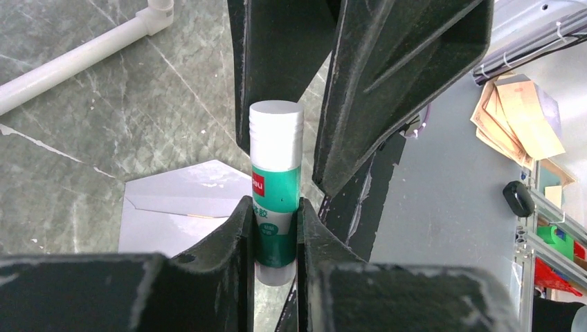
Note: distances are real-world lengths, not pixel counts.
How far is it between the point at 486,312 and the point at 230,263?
0.178 ft

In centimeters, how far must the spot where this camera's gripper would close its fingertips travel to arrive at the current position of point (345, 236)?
38.5

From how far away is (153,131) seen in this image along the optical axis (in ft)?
1.377

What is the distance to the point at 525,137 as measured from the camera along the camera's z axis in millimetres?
753

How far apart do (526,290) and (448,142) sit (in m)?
0.385

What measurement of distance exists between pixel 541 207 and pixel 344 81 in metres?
0.939

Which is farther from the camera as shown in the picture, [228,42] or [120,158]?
[228,42]

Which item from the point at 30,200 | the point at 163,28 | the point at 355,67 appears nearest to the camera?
the point at 355,67

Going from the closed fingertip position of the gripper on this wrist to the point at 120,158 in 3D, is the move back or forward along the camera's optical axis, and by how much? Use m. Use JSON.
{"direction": "forward", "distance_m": 0.245}

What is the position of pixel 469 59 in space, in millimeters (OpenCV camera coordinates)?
(63, -39, 105)

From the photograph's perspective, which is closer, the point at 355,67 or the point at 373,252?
the point at 355,67

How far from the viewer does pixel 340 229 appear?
509mm

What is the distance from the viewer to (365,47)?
8.1 centimetres

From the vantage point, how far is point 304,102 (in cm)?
53.7

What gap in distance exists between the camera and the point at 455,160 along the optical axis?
0.675 meters

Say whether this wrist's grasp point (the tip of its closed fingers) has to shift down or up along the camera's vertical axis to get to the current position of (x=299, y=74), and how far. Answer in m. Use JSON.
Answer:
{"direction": "up", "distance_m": 0.059}

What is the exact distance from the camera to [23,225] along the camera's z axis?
0.338 meters

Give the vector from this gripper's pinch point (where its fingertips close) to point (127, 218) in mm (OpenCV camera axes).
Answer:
(-207, 48, 232)

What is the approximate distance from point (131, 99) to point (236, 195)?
0.199 meters

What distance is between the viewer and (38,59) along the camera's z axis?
0.380 metres

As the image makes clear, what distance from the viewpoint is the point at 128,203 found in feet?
1.265

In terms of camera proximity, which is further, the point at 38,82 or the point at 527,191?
the point at 527,191

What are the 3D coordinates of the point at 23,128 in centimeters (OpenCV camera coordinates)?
(-32.6, -4.8, 35.8)

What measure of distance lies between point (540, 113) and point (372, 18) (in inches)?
37.50

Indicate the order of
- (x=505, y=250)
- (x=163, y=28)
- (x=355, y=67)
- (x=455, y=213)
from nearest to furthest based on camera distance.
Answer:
(x=355, y=67), (x=163, y=28), (x=455, y=213), (x=505, y=250)

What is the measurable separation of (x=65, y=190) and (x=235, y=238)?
376mm

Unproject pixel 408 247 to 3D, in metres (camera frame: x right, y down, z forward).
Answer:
(0.218, 0.150, 0.562)
